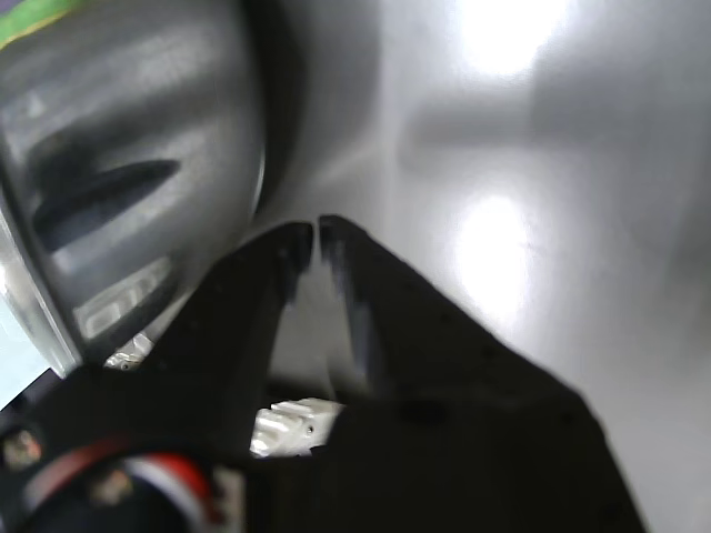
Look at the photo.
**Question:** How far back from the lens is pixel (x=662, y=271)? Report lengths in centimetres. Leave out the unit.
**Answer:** 10.7

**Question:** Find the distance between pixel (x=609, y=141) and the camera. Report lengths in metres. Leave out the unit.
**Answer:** 0.100

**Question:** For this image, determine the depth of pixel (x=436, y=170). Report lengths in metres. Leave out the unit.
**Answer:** 0.137

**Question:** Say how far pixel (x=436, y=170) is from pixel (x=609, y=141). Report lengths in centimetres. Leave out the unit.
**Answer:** 5.4

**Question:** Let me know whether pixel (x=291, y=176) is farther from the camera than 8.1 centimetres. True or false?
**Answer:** True

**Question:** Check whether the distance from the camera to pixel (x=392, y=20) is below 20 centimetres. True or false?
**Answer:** True

